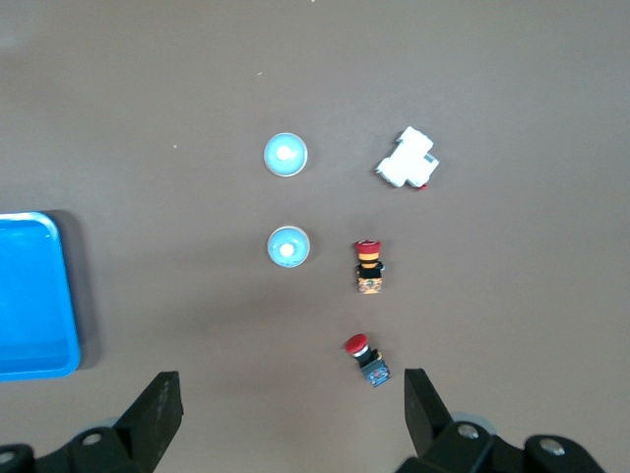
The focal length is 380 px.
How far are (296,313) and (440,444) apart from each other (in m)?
0.516

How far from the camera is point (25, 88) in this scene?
567 millimetres

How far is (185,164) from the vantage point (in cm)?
57.9

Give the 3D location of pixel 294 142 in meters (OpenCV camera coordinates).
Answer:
(-0.032, -0.137, 0.547)

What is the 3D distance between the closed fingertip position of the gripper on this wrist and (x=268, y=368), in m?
0.488

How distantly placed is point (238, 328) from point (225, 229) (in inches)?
6.38

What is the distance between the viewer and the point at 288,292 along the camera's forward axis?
0.604 m

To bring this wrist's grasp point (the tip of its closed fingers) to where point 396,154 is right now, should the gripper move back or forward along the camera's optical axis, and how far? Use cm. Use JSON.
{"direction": "forward", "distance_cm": 37.3}

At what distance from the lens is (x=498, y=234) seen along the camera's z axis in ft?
1.913

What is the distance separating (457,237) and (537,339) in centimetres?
21.4

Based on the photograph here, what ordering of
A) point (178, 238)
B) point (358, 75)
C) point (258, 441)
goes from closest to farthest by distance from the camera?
1. point (358, 75)
2. point (178, 238)
3. point (258, 441)

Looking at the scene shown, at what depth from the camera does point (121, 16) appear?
55.0 centimetres

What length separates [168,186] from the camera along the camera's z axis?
1.917 feet

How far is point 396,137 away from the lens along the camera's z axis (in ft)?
1.859

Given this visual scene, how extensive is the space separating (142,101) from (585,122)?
2.163ft

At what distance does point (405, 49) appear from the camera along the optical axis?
549 millimetres

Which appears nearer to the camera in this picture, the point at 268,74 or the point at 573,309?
the point at 268,74

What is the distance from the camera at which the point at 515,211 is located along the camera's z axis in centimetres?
57.8

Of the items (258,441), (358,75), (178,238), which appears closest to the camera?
(358,75)

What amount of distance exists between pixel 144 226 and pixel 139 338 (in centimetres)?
18.6

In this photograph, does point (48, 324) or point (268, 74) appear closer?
point (268, 74)

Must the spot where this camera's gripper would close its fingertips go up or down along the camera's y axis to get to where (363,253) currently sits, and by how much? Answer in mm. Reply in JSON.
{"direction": "up", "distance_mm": 37}

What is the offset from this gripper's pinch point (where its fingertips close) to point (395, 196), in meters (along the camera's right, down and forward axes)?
(0.129, -0.123, 0.415)

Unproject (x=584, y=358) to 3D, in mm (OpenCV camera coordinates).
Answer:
(430, 194, 608)

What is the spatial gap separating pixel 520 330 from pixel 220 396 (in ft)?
1.637

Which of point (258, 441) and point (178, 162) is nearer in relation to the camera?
point (178, 162)

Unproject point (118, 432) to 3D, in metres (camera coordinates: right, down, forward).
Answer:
(-0.059, 0.058, 0.113)
